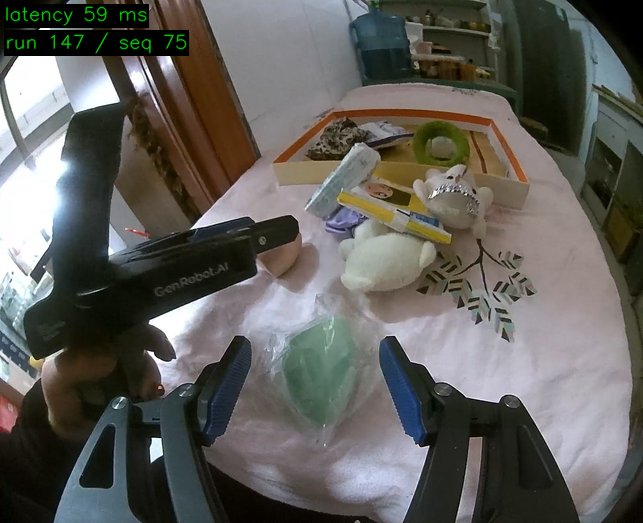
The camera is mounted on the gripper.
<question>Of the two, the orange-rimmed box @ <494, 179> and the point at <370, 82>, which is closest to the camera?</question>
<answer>the orange-rimmed box @ <494, 179></answer>
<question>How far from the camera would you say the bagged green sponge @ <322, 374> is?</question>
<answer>11.6cm</answer>
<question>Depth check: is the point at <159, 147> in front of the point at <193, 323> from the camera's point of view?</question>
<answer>nope</answer>
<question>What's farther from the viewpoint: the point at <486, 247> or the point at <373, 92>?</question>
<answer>the point at <373, 92></answer>
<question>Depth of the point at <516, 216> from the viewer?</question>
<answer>18.3cm</answer>
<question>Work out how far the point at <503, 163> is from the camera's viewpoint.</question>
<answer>23.1cm</answer>
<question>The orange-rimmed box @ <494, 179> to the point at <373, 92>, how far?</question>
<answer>66.0cm</answer>
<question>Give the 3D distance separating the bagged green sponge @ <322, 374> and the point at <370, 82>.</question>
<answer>131.9cm</answer>
